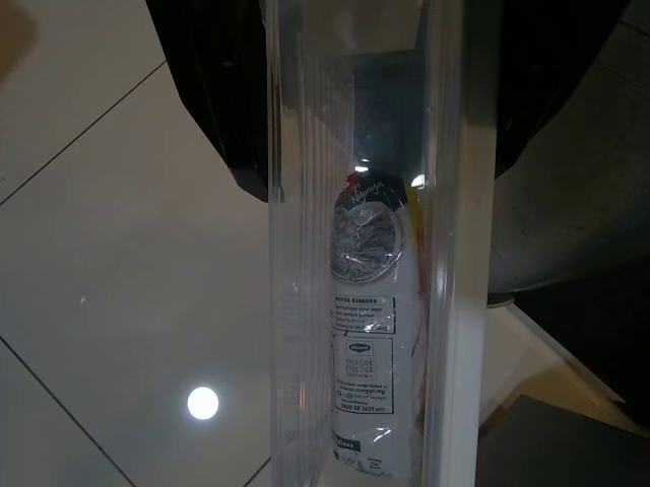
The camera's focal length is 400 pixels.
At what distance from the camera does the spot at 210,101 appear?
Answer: 7.4 cm.
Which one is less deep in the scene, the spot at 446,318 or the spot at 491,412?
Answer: The spot at 446,318.
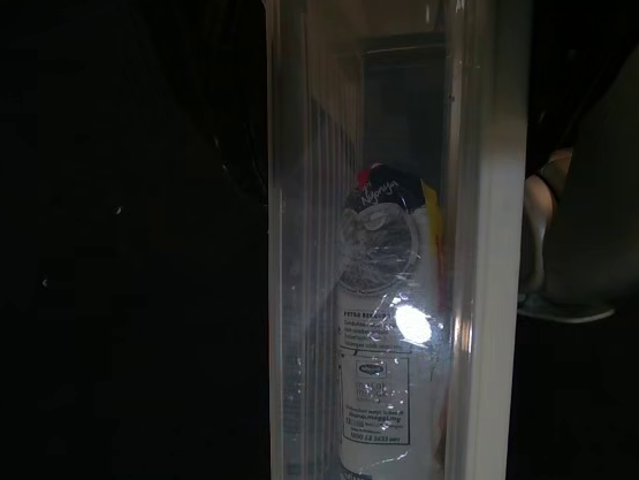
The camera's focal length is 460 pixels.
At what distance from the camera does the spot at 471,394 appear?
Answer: 10.8 cm.
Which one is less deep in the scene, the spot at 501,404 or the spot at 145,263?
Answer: The spot at 501,404.
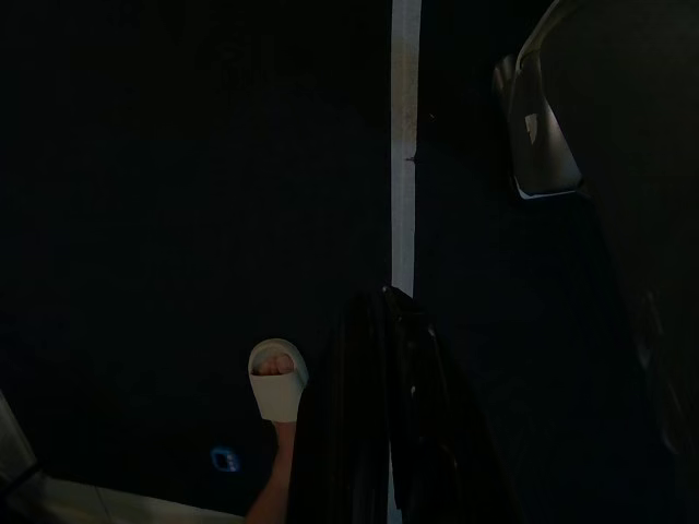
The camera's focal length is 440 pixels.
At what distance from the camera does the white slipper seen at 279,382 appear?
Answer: 74.8 cm.
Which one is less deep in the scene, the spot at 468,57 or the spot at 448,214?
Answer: The spot at 468,57.
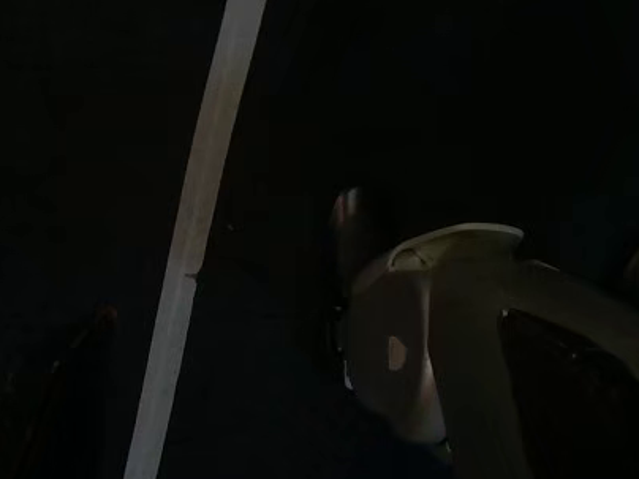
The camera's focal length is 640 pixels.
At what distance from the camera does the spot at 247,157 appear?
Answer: 58.7 cm.
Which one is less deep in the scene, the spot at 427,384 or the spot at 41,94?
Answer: The spot at 427,384.
